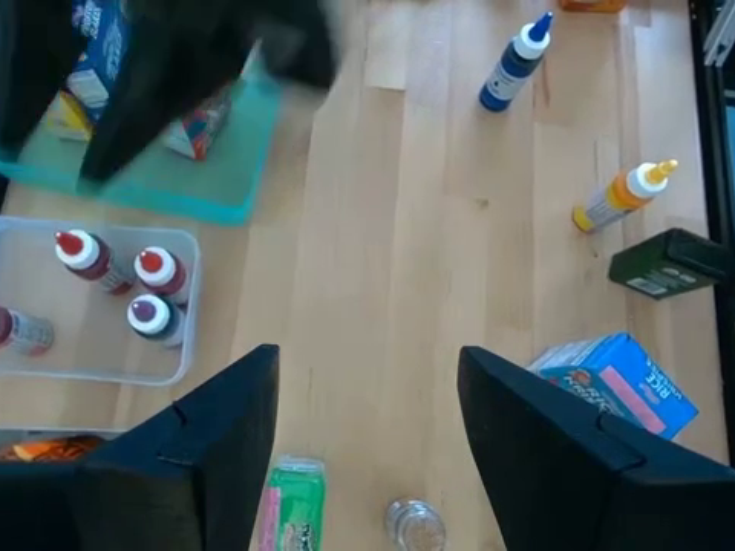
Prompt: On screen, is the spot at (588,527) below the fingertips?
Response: yes

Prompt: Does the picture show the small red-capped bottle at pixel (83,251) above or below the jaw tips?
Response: above

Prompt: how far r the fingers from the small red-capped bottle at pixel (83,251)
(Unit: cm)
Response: approx. 32.6cm

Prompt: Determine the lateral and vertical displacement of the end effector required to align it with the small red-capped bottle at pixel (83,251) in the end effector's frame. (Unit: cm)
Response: left by 19.0cm, down by 5.1cm

